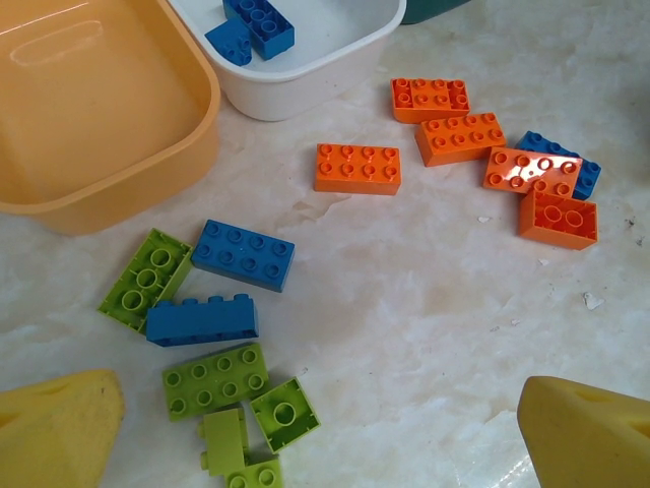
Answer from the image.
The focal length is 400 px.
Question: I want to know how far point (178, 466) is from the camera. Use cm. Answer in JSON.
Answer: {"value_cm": 24}

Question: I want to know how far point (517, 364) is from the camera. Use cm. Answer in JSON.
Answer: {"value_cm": 27}

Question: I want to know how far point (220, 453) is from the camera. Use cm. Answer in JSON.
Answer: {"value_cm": 21}

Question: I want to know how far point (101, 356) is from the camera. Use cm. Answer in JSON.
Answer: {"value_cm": 26}

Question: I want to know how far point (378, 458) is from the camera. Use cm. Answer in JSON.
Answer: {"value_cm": 25}

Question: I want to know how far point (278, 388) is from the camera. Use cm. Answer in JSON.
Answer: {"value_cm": 24}

